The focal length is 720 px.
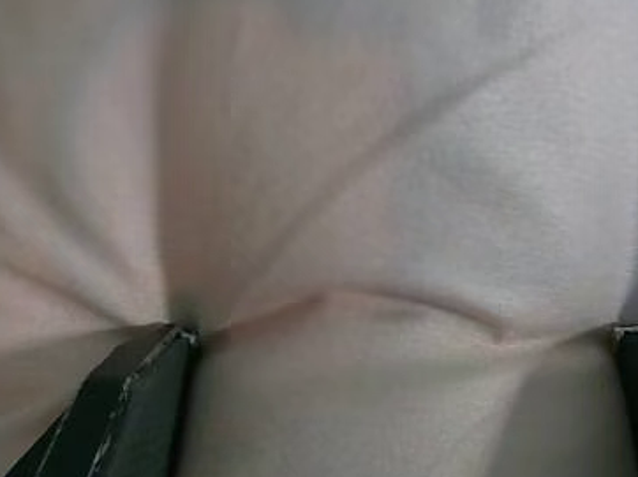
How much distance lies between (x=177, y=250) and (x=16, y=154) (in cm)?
2.7

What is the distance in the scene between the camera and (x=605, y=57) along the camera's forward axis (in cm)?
9.2

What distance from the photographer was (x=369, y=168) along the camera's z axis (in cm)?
9.1

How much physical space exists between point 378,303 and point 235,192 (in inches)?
0.94

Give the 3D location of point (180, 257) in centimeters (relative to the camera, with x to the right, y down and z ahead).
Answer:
(-1.9, 0.3, 10.2)

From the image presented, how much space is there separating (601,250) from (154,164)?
6.2 cm

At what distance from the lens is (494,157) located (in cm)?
8.9

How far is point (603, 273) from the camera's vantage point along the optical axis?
0.315ft

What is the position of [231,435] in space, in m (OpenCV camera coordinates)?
(-0.011, 0.026, 0.094)

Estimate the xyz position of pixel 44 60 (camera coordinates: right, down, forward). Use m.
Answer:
(-0.038, -0.025, 0.103)

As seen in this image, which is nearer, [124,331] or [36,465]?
[36,465]

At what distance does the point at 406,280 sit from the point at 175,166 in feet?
0.115

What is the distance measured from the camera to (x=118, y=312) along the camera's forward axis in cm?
10.5

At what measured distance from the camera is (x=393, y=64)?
0.089m

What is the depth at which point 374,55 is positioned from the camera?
89 millimetres

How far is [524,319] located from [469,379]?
11 mm

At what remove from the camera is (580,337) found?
0.098 m

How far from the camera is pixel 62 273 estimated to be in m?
0.106

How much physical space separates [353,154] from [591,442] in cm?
4.9

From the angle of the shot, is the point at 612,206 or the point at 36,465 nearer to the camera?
the point at 36,465
